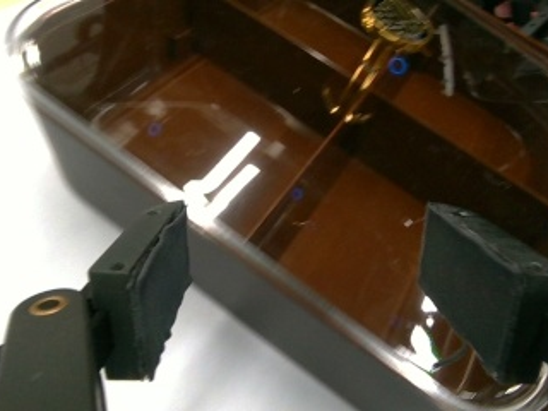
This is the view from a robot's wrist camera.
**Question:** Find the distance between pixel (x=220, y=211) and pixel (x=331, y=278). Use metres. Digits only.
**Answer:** 0.068

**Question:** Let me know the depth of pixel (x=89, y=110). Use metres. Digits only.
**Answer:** 0.205

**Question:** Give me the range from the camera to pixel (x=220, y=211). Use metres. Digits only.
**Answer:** 0.197

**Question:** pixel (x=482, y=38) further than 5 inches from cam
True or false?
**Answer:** True

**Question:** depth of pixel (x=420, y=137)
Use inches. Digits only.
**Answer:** 7.9

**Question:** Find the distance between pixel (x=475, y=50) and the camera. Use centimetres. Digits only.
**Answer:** 26.7

